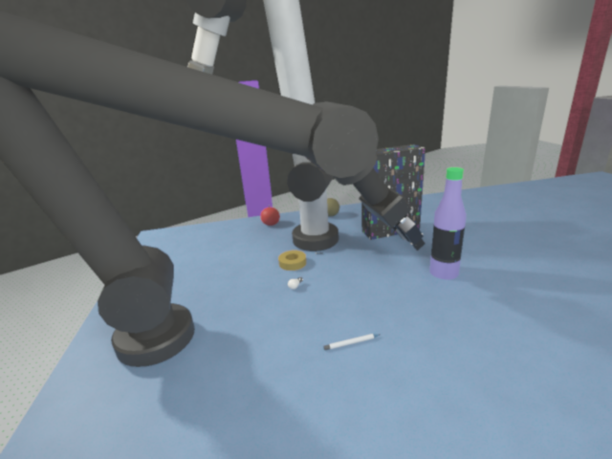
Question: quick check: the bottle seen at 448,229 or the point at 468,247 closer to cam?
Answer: the bottle seen at 448,229

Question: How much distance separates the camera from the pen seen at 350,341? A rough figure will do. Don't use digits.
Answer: five hundred eighty-four millimetres

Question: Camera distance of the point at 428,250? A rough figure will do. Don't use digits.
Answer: eight hundred sixty-two millimetres

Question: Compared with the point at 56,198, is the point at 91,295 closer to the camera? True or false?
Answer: false

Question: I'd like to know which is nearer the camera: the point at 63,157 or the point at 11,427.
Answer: the point at 63,157

